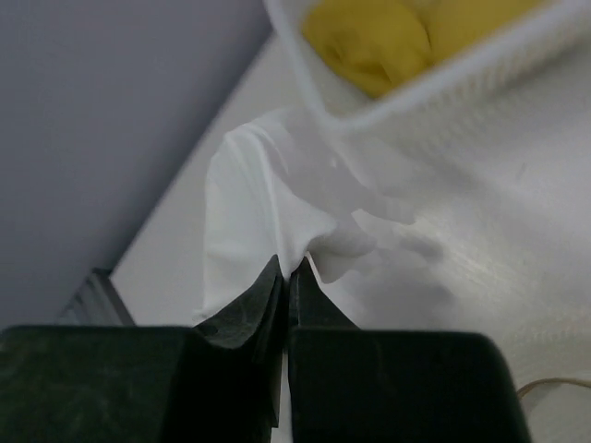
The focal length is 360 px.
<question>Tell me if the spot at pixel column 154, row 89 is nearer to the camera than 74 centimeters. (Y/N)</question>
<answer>Y</answer>
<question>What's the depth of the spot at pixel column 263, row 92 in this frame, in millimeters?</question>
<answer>around 472 millimeters</answer>
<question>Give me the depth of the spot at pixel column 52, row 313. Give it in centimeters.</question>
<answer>around 53.7 centimeters</answer>
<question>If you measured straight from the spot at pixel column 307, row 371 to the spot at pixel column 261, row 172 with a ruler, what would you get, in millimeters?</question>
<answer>around 131 millimeters</answer>
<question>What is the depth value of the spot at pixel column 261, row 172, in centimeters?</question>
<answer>around 15.7 centimeters</answer>
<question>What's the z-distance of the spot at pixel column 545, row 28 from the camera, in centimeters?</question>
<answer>around 21.4 centimeters</answer>
